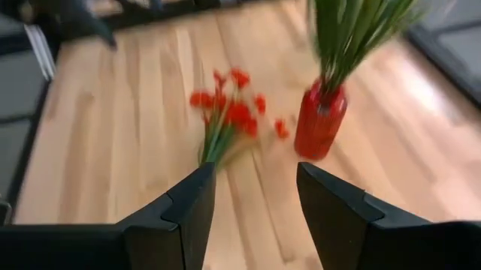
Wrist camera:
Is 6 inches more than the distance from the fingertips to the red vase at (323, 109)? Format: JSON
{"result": false}
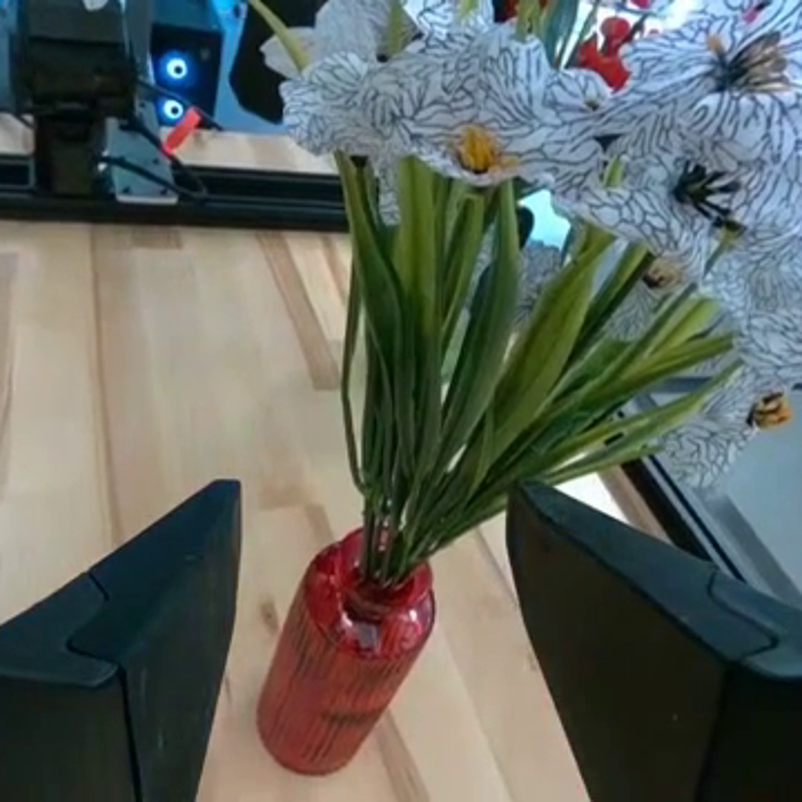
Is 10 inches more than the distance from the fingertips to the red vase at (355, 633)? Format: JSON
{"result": true}
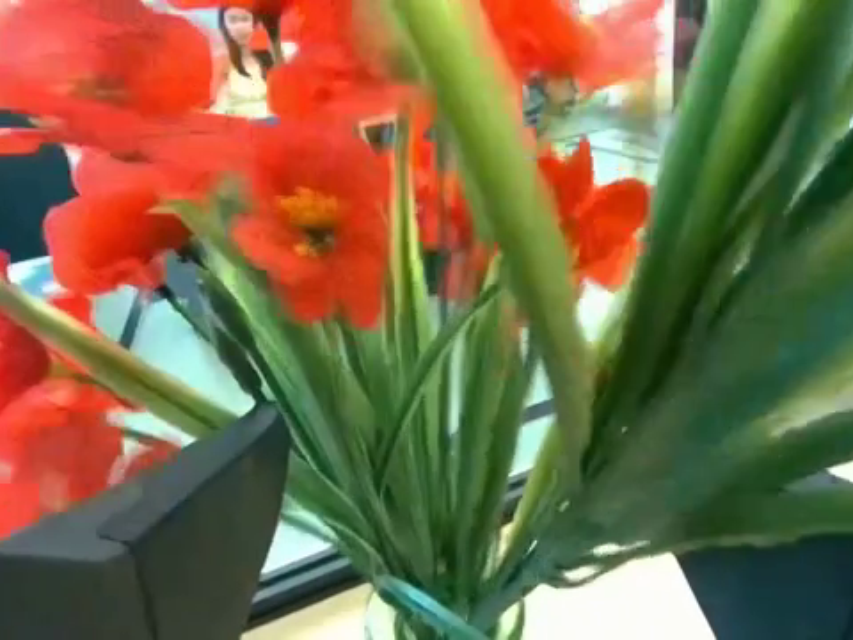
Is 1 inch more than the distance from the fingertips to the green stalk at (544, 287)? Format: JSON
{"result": false}
